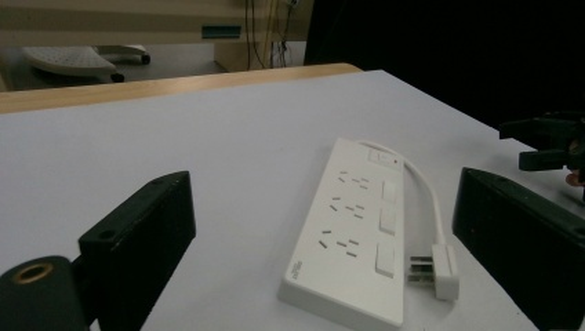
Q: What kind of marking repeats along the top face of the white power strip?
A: Groups of small dark socket slots
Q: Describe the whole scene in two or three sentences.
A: A white power strip with its cable and plug lies on a pale, flat tabletop, with black gripper fingers reaching in from both sides. Behind the table there is a wooden edge, some hanging cables and what looks like the base of a wheeled chair. The upper right of the view is very dark.
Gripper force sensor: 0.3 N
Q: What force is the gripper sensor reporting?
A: The gripper force sensor reports 0.3 N.
Q: How far does the camera sit from the strip seen at (355, 228), in cm?
A: 25.6 cm
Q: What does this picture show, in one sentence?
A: It shows a white power strip and its plug resting on a pale table between the black fingers of a gripper.
